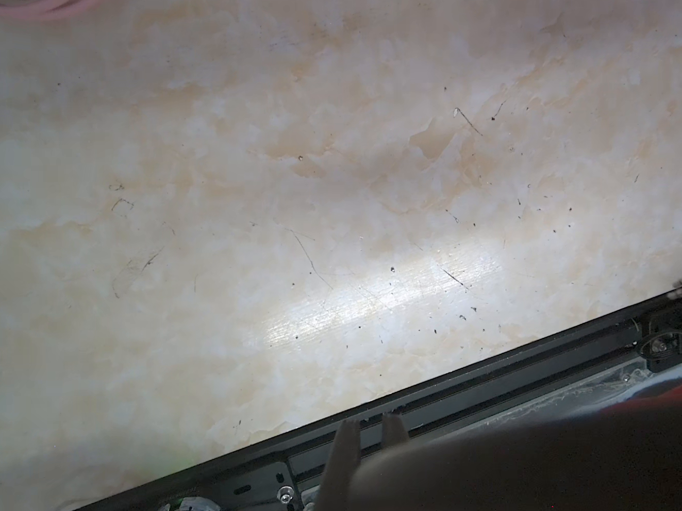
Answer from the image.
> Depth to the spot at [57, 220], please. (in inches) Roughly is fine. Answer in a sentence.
The distance from the camera to the spot at [57, 220] is 11 in.
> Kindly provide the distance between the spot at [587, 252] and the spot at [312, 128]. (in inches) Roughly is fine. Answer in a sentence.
The estimated distance from the spot at [312, 128] to the spot at [587, 252] is 12 in.
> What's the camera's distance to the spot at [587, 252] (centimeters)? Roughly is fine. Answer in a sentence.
Looking through the camera, the spot at [587, 252] is about 35 cm away.
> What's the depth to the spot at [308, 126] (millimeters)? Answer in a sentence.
The depth of the spot at [308, 126] is 289 mm.
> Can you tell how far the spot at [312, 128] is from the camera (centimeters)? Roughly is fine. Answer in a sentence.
The distance from the camera to the spot at [312, 128] is 29 cm.
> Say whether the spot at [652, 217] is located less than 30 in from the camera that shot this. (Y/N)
Y
